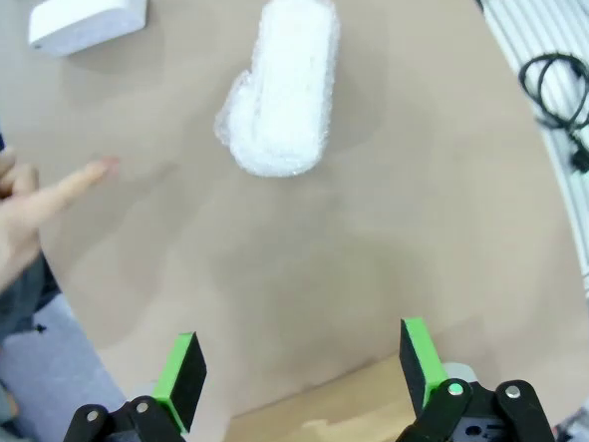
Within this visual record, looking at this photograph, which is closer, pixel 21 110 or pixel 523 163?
pixel 523 163

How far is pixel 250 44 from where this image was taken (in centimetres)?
34.1

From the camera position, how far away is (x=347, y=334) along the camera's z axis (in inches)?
14.61

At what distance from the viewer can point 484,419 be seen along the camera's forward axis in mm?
79

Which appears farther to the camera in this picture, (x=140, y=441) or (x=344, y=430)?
(x=344, y=430)

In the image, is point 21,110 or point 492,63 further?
point 21,110

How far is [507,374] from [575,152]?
0.351m

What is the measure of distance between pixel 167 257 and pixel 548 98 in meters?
0.582

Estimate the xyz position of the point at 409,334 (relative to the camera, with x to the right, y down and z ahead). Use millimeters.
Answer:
(40, 40, 119)

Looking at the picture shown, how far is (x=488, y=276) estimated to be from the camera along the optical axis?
0.352 metres

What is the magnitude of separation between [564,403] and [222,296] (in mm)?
495

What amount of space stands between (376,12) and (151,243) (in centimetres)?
34.3

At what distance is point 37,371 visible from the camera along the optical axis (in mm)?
1506

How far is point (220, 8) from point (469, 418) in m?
0.402

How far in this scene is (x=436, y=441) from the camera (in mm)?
70

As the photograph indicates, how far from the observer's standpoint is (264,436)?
32.5 centimetres

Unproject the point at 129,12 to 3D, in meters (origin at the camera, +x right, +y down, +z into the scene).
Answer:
(-0.166, -0.211, 0.296)

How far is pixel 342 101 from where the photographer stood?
34.2cm

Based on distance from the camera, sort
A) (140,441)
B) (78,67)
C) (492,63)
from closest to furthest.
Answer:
(140,441)
(492,63)
(78,67)

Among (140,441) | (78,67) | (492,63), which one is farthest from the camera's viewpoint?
(78,67)

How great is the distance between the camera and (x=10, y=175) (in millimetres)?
195

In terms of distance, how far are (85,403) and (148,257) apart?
5.664 feet

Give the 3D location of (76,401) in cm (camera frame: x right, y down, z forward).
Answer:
(-116.7, 94.9, 150.9)
